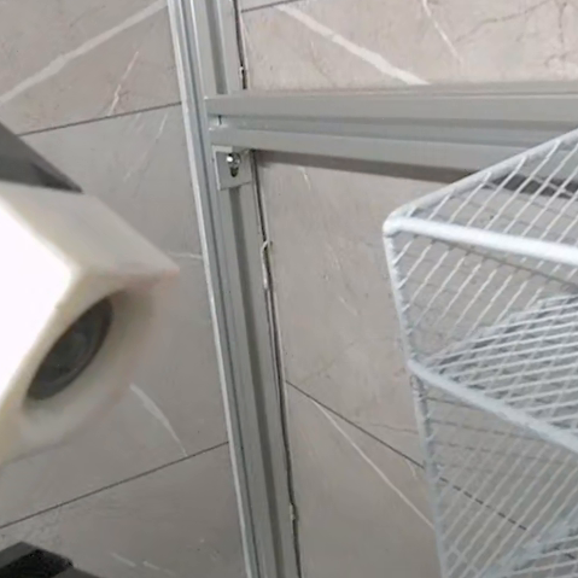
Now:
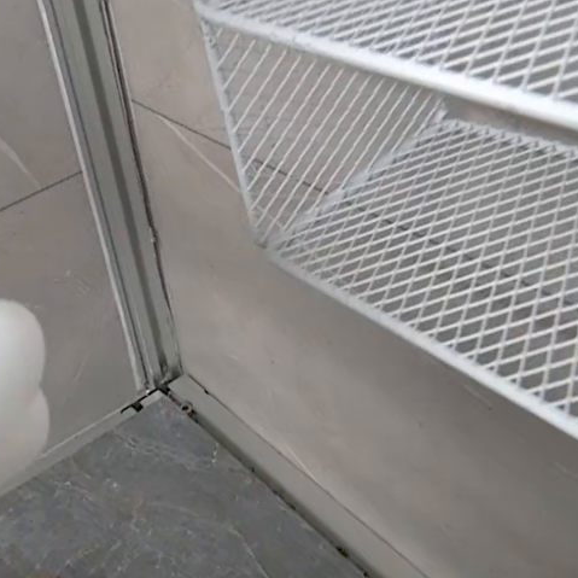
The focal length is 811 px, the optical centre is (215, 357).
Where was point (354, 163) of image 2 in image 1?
[553, 514]
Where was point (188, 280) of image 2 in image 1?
[326, 564]
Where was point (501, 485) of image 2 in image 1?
out of view
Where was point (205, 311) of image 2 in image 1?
out of view
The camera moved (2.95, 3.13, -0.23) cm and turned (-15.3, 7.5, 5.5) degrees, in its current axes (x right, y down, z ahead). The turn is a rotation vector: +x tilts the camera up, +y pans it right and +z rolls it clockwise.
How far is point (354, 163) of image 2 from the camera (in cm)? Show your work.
Same point in image 1: (553, 514)
Lens distortion: small, but non-square pixels can throw off triangulation
Depth by eye ≈ 30.4 cm
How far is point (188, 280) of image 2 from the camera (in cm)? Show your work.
Same point in image 1: (326, 564)
Lens distortion: small, but non-square pixels can throw off triangulation
Depth by eye ≈ 65.5 cm
